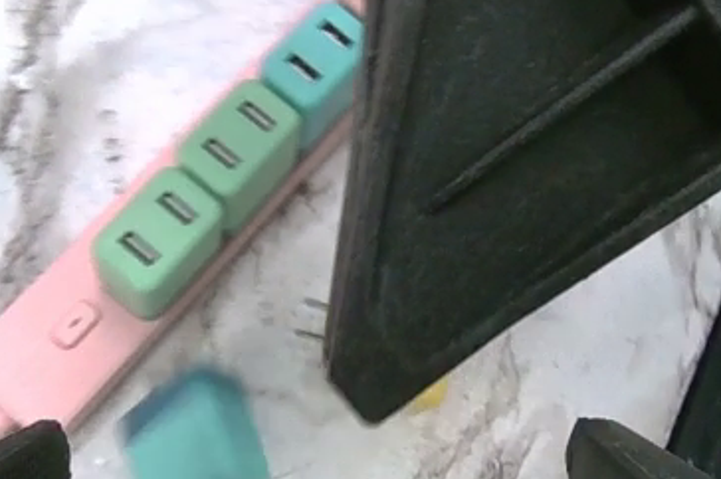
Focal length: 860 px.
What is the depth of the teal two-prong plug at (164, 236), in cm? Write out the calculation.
Real size: about 4.5 cm
Edges: (112, 294), (207, 191)
Apparent size = sqrt((207 - 112)^2 + (294 - 191)^2) = 140 px
Depth = focal length * real size / apparent size = 860 * 4.5 / 140 = 27.6 cm
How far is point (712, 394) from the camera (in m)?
0.38
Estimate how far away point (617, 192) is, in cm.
13.6
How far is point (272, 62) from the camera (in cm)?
29.2
